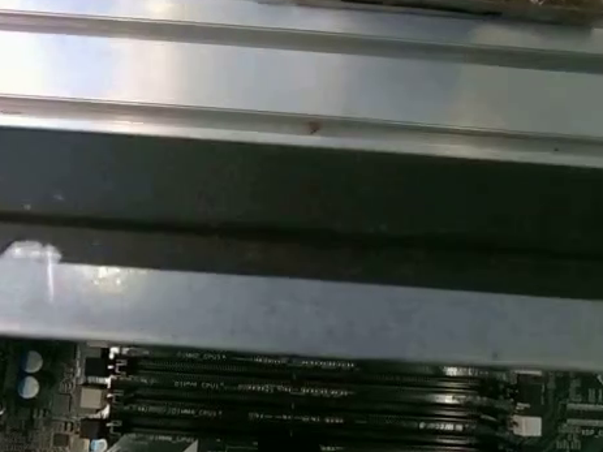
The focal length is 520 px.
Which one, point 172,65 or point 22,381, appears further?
point 172,65

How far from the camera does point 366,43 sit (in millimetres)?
248

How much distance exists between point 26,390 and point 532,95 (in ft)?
0.819

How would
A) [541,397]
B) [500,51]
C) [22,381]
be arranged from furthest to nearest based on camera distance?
[500,51] → [541,397] → [22,381]

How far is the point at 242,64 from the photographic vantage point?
241mm

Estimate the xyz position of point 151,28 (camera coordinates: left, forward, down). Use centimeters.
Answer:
(7.0, 24.0, -9.2)

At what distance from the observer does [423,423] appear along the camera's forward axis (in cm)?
19.0

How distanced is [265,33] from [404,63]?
66 mm

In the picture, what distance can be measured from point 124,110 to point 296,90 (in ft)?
0.259

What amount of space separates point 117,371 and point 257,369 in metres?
0.050

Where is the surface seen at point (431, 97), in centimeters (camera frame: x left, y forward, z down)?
(-5.9, 24.6, -5.9)

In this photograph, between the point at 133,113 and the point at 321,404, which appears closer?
the point at 321,404

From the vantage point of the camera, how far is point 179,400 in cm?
18.2

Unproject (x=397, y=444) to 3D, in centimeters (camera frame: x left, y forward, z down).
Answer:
(-3.6, 18.8, 8.1)

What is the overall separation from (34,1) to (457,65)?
0.199 metres

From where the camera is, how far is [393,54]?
249 millimetres

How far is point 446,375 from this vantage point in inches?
7.39

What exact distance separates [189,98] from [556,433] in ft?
0.671

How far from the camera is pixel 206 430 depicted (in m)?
0.182

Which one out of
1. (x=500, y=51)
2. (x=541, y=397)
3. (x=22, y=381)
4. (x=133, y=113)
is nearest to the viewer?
(x=22, y=381)

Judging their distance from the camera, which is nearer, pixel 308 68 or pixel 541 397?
pixel 541 397

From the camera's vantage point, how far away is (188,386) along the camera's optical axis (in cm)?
18.3

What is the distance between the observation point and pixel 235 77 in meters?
0.239
